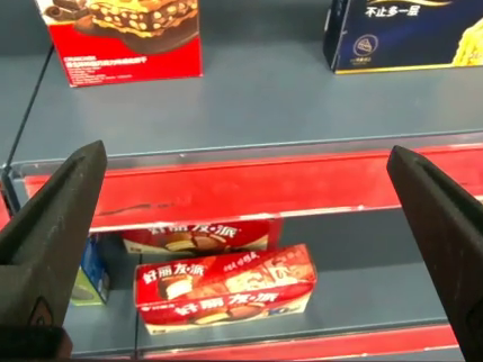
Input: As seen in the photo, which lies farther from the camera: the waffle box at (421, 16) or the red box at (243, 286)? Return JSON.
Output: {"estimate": "red box"}
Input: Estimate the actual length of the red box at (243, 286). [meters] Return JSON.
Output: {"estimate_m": 0.239}
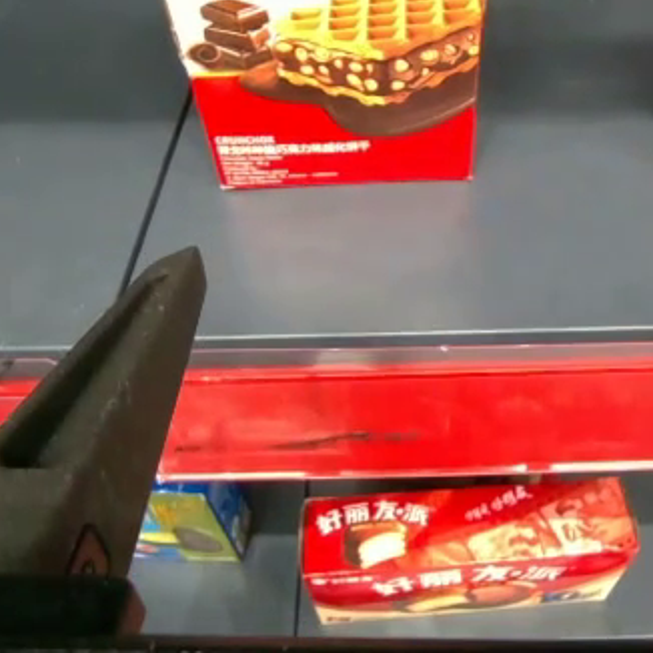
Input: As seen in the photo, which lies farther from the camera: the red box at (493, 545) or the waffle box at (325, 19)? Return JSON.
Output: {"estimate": "red box"}
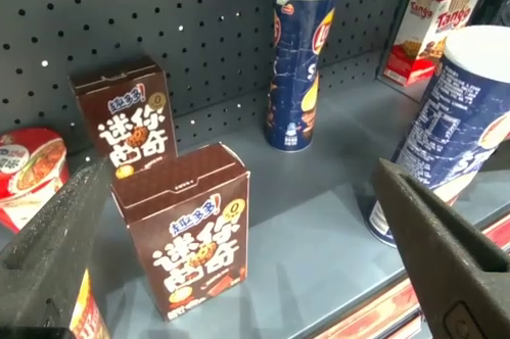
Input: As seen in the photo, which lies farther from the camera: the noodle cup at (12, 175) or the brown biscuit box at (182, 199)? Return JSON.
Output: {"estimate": "noodle cup"}
